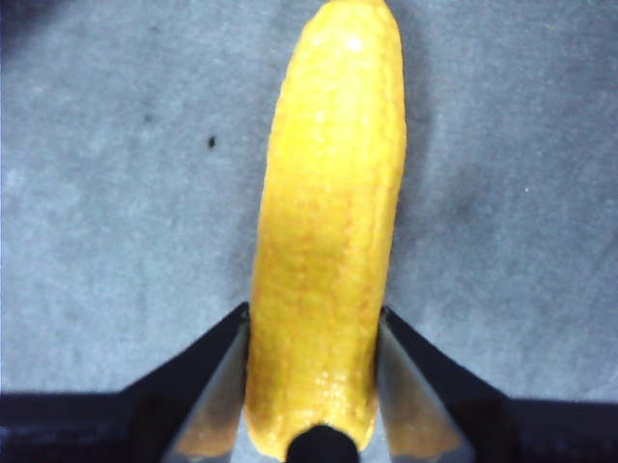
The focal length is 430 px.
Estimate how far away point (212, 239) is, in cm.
15.2
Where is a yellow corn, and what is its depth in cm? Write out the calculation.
Location: (338, 135)
Opposite edges: (259, 221), (391, 237)
Span in the image = √((391 - 259)² + (237 - 221)²) = 133 px
Physical span ≈ 3.6 cm
Depth = focal length · physical span / span in the image = 430 · 3.6 / 133 = 11.6 cm
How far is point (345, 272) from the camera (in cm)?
10.9
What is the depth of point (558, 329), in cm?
14.0
